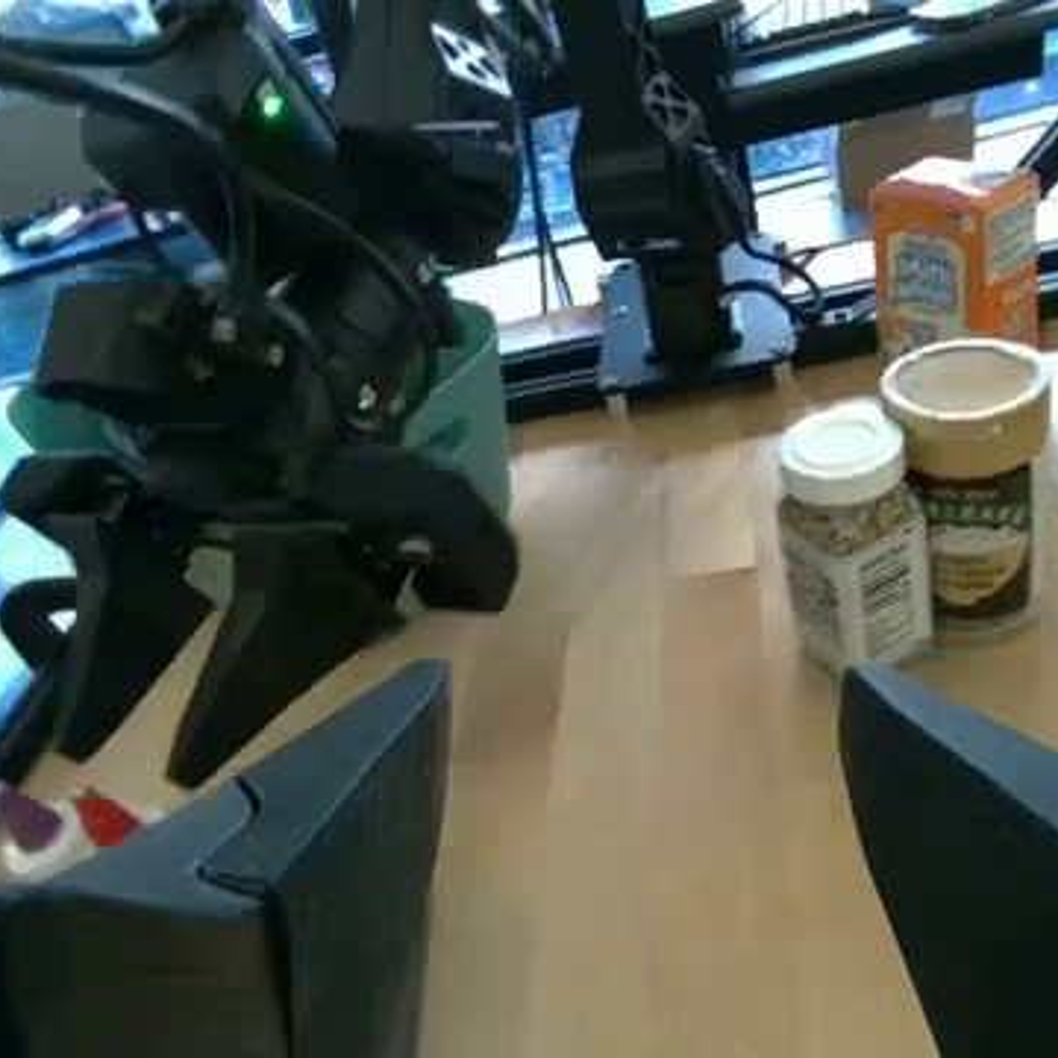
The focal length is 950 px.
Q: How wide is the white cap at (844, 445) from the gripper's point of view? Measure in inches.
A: 1.7 inches
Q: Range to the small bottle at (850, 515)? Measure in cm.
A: 34.2 centimetres
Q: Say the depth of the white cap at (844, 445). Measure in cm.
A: 34.4 centimetres
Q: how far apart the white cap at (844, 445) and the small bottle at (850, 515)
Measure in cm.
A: 2.6 centimetres
